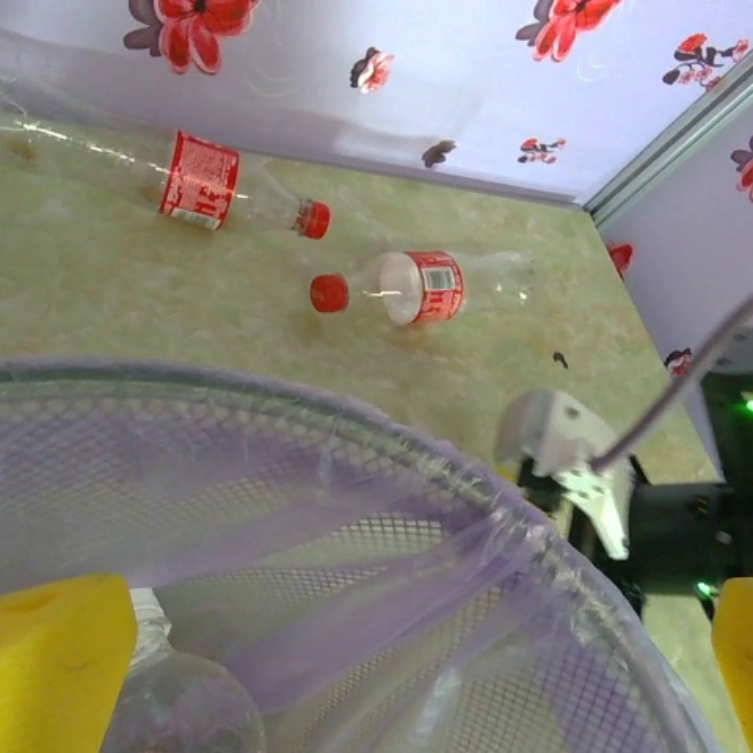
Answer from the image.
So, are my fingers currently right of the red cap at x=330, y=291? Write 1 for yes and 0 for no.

1

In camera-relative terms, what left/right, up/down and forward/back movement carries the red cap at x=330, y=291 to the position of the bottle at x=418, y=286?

right by 0.068 m, up by 0.008 m, forward by 0.029 m

